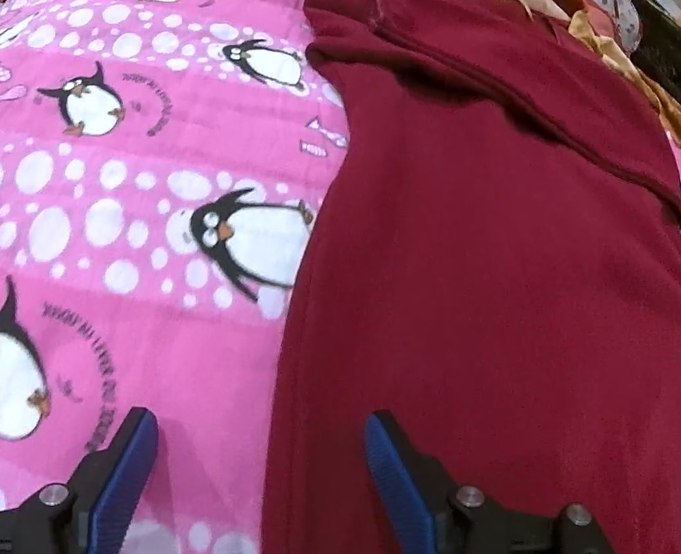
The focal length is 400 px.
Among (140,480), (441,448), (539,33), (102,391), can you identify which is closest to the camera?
(140,480)

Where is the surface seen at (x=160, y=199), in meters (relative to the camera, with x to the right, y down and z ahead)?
(-0.073, -0.034, 0.150)

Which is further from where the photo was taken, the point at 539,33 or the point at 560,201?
the point at 539,33

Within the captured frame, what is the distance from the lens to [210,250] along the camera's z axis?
0.485 ft

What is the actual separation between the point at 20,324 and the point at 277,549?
4.55 inches

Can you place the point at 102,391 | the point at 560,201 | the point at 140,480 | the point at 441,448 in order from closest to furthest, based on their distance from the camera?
the point at 140,480
the point at 102,391
the point at 441,448
the point at 560,201

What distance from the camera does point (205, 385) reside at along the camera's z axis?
123 millimetres

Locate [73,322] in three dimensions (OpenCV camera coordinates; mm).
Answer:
(-92, 15, 116)

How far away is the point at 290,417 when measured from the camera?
0.12m

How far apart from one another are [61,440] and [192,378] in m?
0.05

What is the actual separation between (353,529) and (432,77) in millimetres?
249

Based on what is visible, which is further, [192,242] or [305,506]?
[192,242]

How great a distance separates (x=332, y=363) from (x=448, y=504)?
66 millimetres

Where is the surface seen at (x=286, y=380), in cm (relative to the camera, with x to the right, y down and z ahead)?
(-1.7, 3.2, 12.1)

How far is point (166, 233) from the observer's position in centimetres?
14.5

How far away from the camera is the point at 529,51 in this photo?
0.27 m

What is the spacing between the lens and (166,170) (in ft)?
0.52

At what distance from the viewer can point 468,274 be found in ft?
0.56

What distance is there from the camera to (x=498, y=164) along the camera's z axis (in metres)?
0.22

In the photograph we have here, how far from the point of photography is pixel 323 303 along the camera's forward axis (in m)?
0.14

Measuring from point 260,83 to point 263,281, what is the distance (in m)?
0.13

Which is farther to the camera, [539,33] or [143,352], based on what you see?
[539,33]

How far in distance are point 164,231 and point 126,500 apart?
4.07 inches
